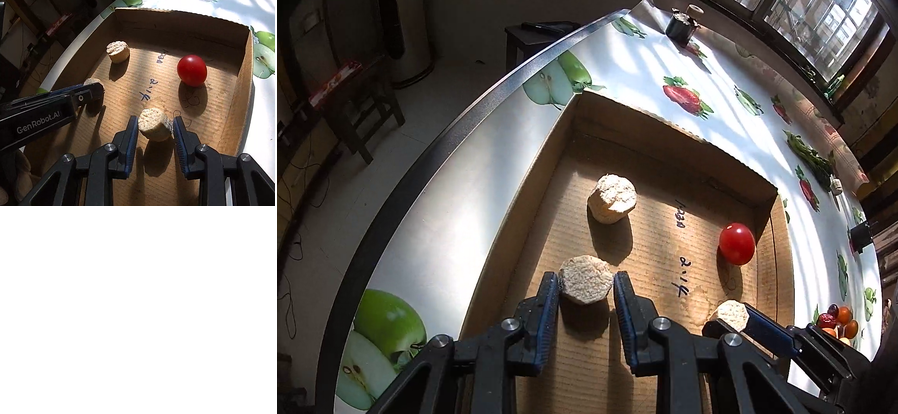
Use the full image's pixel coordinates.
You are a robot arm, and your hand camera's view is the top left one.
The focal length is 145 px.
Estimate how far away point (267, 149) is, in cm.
9.8
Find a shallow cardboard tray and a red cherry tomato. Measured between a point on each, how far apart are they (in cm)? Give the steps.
Shallow cardboard tray: at (246, 66), depth: about 12.0 cm
Red cherry tomato: at (192, 70), depth: about 12.8 cm
Offset in the image plane: about 5.6 cm
Depth offset = 12.8 - 12.0 = 0.8 cm
Distance = sqrt(offset in the image plane^2 + depth offset^2) = sqrt(5.6^2 + 0.8^2) = 5.7 cm
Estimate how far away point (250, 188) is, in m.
0.042
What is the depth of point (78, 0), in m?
1.401
